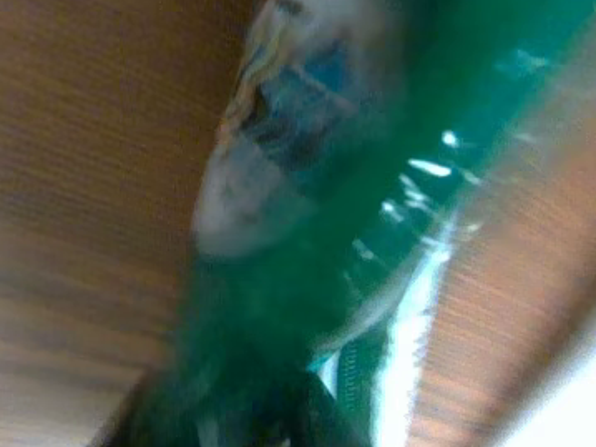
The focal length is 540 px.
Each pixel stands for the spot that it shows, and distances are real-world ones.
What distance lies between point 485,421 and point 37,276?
19.0cm

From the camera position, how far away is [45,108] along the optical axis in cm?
11.4

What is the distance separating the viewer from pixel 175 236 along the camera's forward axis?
140 mm

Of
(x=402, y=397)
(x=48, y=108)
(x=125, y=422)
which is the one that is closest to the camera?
(x=125, y=422)

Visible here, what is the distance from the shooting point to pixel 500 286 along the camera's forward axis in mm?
209

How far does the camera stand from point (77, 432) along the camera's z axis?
0.483 ft

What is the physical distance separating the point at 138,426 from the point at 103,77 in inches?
3.14

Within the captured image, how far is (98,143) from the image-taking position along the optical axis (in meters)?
0.122

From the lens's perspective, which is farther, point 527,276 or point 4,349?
point 527,276

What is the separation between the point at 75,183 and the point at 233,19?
55 millimetres

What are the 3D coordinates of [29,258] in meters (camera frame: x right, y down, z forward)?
(-0.065, 0.009, 0.124)

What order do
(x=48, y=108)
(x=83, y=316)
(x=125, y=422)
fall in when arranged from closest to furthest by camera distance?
(x=125, y=422) < (x=48, y=108) < (x=83, y=316)

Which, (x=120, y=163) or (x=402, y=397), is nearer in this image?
(x=120, y=163)

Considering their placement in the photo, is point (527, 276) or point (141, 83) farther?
point (527, 276)

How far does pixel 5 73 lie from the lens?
0.352 feet

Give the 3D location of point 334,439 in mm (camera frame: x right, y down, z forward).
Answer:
(4, 27, 71)

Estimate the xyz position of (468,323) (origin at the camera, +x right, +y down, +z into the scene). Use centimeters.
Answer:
(6.1, 3.6, 20.9)

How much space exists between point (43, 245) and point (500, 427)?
20.4 centimetres

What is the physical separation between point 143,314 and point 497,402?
160 millimetres

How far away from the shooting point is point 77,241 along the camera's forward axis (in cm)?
12.8

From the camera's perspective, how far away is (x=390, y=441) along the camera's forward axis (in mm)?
210

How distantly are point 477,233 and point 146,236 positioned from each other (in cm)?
11.5

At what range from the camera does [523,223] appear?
0.203 meters
